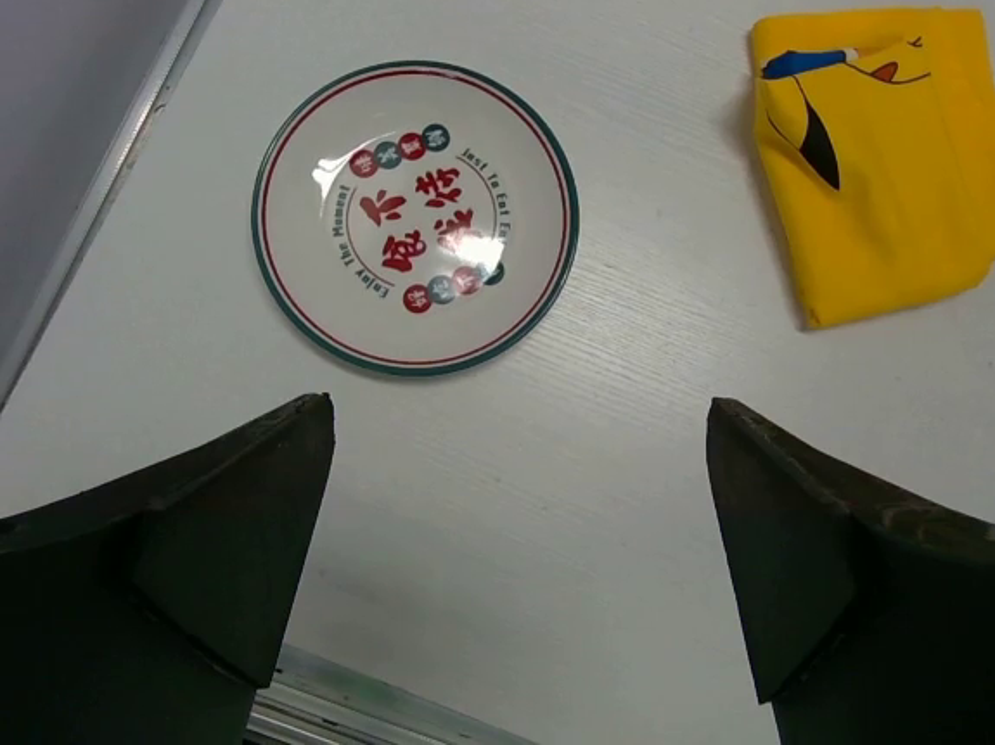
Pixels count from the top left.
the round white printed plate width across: 20.7 cm
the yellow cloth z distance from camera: 44.0 cm
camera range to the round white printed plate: 44.1 cm
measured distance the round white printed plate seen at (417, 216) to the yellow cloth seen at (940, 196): 34.1 cm
